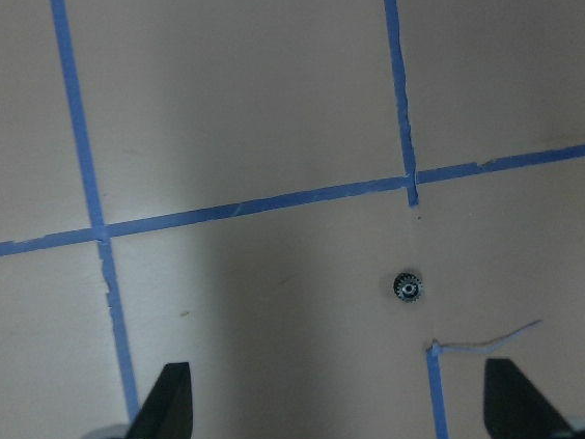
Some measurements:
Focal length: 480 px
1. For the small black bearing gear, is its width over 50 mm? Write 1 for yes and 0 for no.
0
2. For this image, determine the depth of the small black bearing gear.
386 mm.
